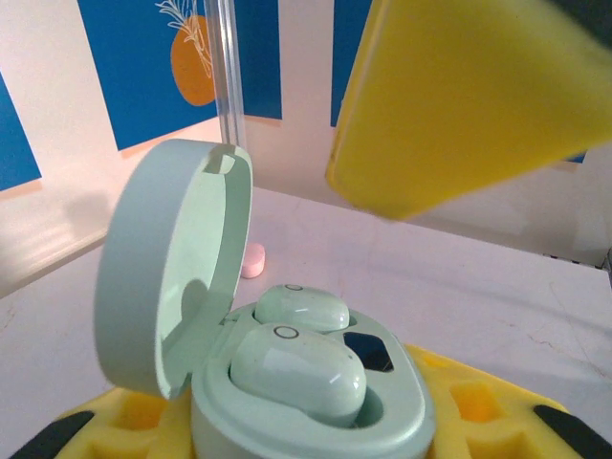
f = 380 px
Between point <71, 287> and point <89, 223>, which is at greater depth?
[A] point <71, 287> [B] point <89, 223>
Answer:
[B] point <89, 223>
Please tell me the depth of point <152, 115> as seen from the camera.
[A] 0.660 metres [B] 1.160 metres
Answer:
[A] 0.660 metres
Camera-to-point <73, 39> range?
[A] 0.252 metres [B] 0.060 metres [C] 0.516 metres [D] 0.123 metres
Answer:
[C] 0.516 metres
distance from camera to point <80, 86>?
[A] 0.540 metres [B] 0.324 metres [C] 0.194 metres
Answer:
[A] 0.540 metres
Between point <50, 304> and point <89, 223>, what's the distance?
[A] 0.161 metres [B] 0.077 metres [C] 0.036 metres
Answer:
[A] 0.161 metres
